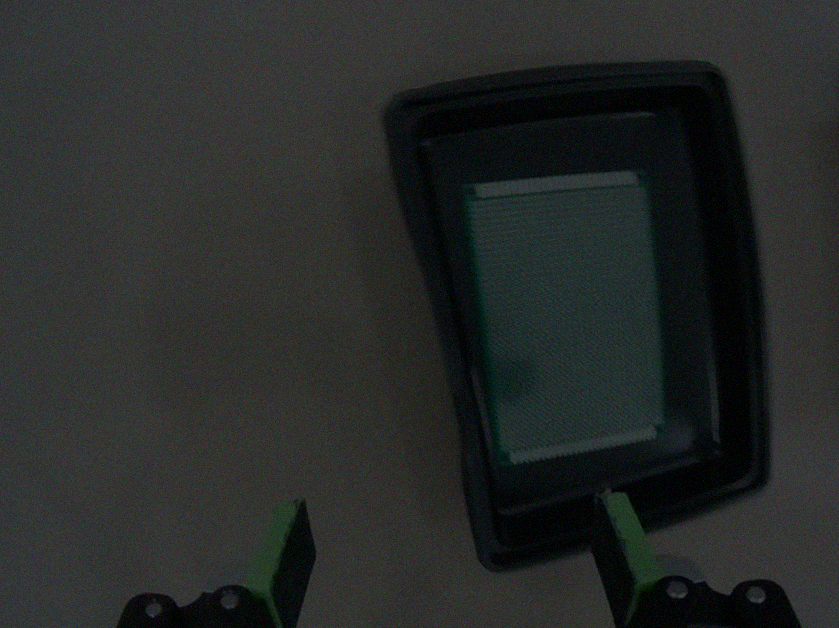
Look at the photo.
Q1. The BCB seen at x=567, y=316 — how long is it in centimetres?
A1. around 12.2 centimetres

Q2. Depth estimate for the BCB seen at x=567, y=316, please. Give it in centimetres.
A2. around 22.2 centimetres

